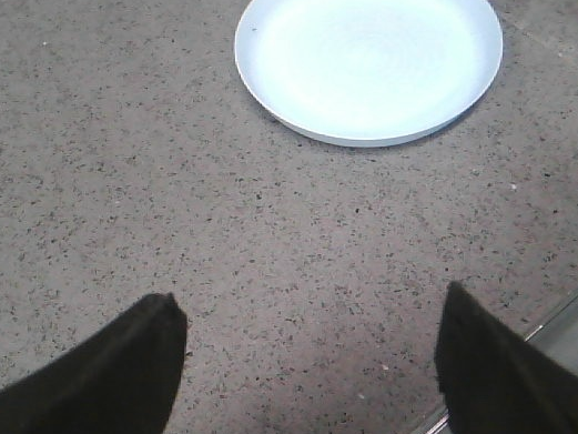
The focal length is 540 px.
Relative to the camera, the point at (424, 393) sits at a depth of 268 millimeters.
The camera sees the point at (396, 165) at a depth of 339 millimeters.
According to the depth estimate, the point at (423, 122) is 347 millimeters from the camera.
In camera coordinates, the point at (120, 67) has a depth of 407 millimeters.
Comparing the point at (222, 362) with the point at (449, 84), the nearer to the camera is the point at (222, 362).
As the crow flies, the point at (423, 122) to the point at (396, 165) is 35 millimeters.
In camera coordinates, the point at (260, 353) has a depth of 286 millimeters.
